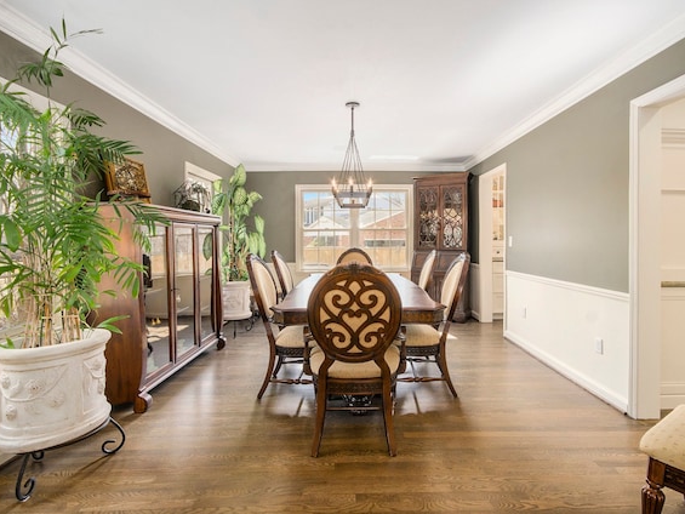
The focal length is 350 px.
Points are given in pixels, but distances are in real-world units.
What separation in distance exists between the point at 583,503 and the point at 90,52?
12.6ft

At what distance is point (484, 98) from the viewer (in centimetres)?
310

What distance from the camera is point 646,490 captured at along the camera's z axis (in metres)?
1.31

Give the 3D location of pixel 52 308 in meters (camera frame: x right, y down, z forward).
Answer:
(-1.47, 0.26, 1.84)

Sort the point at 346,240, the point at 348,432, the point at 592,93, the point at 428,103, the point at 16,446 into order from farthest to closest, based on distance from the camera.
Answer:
1. the point at 346,240
2. the point at 428,103
3. the point at 592,93
4. the point at 348,432
5. the point at 16,446

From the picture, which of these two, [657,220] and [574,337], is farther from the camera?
[574,337]

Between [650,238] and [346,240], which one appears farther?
[346,240]

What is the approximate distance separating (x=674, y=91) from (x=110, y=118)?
388cm

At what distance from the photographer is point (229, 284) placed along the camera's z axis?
4601 mm

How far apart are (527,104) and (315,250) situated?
150 inches

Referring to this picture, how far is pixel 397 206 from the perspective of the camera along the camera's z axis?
5.98 meters

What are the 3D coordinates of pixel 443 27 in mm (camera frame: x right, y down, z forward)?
(597, -1357, 2051)

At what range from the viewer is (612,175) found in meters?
2.45

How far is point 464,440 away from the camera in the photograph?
202cm

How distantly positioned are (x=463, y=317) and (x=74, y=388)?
14.9ft

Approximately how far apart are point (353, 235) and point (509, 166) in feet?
8.83

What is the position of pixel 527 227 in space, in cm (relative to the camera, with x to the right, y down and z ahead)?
(200, -32, 370)

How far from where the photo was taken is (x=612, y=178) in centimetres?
245

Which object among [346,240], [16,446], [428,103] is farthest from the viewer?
[346,240]

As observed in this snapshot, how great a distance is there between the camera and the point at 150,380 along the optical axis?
8.61ft

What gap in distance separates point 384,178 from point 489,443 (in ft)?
15.1

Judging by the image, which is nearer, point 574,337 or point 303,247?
point 574,337

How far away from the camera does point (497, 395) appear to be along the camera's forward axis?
8.58 ft
